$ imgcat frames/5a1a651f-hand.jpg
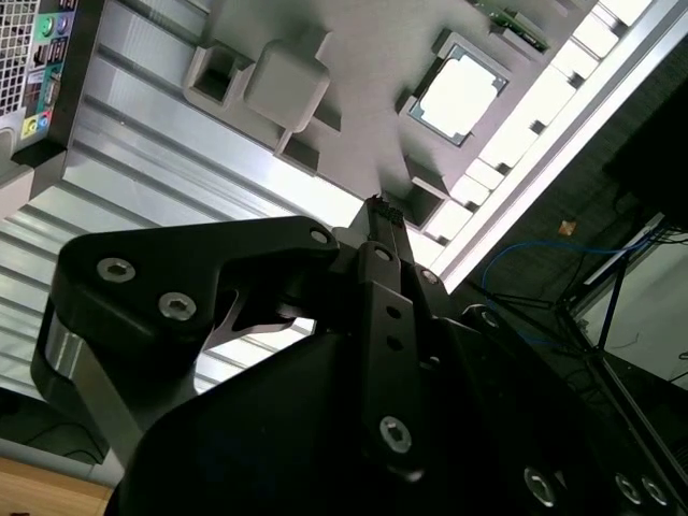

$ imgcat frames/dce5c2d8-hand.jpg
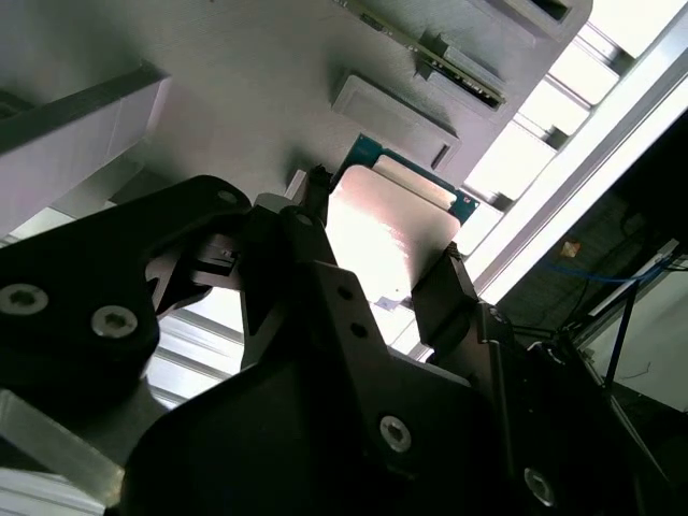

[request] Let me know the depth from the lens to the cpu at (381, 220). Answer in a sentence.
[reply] In camera coordinates, the cpu at (381, 220) has a depth of 14.1 cm.
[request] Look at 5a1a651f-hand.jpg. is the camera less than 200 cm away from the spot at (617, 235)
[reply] yes
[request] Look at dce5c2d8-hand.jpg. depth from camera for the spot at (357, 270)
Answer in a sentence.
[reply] Relative to the camera, the spot at (357, 270) sits at a depth of 14.7 cm.
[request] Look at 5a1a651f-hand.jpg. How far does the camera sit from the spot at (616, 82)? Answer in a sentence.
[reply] The z-distance from the camera to the spot at (616, 82) is 30.7 cm.
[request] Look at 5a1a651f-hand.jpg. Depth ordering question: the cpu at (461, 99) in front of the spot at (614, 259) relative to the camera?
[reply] yes
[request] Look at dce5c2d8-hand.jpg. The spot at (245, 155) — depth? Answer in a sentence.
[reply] In camera coordinates, the spot at (245, 155) has a depth of 20.3 cm.
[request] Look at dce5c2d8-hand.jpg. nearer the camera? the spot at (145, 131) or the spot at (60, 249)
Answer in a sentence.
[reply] Looking at the spot at (145, 131) and the spot at (60, 249), the camera sits closer to the spot at (60, 249).
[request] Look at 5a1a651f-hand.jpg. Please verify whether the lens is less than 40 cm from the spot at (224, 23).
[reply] yes
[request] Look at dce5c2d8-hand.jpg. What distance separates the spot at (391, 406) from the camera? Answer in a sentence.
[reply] The distance from the camera to the spot at (391, 406) is 6.7 cm.
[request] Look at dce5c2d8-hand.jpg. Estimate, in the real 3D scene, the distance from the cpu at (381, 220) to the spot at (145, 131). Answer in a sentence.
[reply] The estimated distance from the spot at (145, 131) to the cpu at (381, 220) is 12.5 cm.
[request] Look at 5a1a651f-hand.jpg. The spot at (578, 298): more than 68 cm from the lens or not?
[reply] yes
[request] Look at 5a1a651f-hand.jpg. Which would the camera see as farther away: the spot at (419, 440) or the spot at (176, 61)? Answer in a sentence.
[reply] Between the spot at (419, 440) and the spot at (176, 61), the greater distance from the camera belongs to the spot at (176, 61).
